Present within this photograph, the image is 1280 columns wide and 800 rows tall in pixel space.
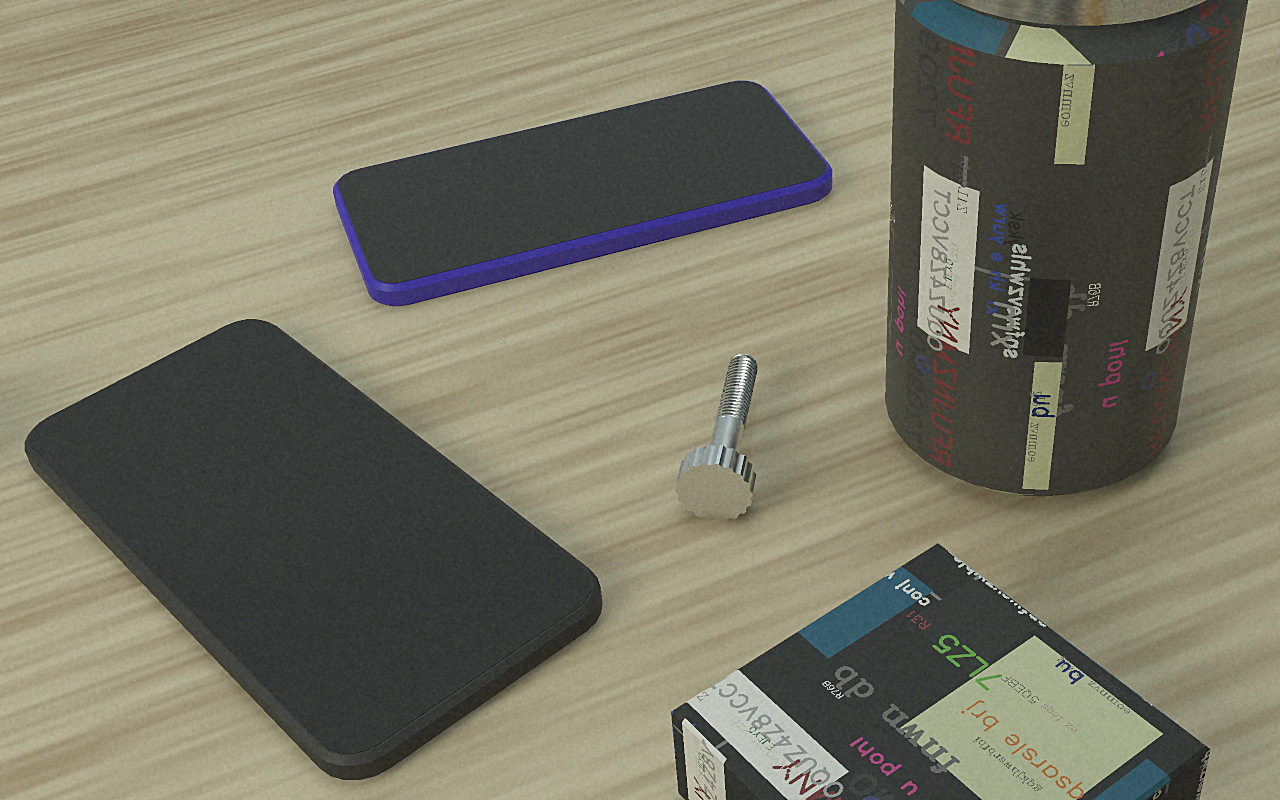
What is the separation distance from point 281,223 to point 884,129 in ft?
0.65

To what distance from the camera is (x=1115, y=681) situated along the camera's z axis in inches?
13.26

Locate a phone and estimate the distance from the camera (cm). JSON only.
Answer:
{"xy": [575, 191], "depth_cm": 52.6}

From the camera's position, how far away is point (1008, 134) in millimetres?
351

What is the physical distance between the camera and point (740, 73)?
593 millimetres

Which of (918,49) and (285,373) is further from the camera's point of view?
(285,373)

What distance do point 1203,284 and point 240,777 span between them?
0.963ft

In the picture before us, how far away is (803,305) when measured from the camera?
0.49 m

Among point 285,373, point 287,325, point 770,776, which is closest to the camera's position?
point 770,776

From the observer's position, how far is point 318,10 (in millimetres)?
654

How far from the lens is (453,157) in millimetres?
547

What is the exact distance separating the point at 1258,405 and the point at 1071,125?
13.1cm

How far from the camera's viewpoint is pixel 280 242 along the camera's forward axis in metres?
0.53

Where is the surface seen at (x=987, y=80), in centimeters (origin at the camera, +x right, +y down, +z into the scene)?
(7.1, -6.5, 34.7)

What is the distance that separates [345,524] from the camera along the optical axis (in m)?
0.42

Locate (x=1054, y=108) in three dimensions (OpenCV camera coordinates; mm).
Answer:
(84, -59, 344)

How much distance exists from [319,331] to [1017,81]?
0.757 feet

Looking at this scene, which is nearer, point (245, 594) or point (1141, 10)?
point (1141, 10)
